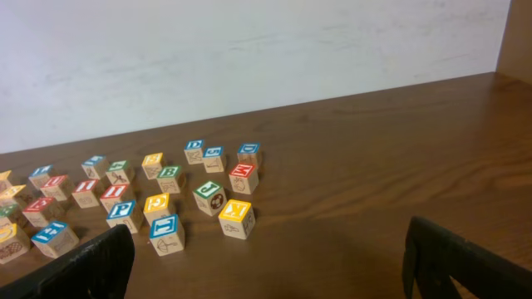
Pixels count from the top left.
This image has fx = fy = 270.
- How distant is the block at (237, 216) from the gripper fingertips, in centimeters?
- The fingertips are 21.2 centimeters from the block at (237, 216).
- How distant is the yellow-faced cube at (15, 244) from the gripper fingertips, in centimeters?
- The fingertips are 39.9 centimeters from the yellow-faced cube at (15, 244).
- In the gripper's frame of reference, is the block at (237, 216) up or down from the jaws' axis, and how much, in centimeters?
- The TCP, moving up or down in the gripper's own frame to center on the block at (237, 216), needs to go 12.3 centimeters down.
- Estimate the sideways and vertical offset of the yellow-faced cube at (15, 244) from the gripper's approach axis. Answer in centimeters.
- The sideways and vertical offset from the gripper's axis to the yellow-faced cube at (15, 244) is 31.0 centimeters left and 17.6 centimeters down.
